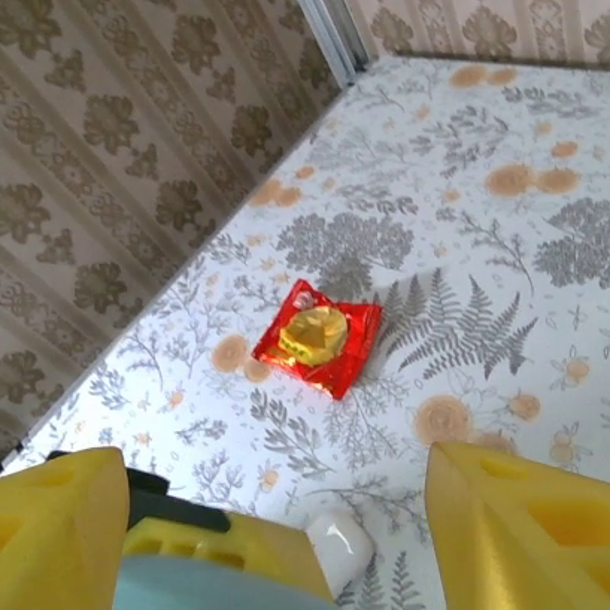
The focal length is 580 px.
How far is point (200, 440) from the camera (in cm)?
51.2
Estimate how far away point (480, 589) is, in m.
0.072
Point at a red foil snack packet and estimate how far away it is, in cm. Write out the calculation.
Position in the image: (319, 340)
Endpoints: (299, 377), (335, 303)
Span in the image = √((335 - 299)² + (377 - 303)²) = 82 px
Real span ≈ 7.3 cm
Distance from the camera = focal length × real span / span in the image = 580 × 7.3 / 82 = 51.6 cm
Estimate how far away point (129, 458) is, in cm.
53.7
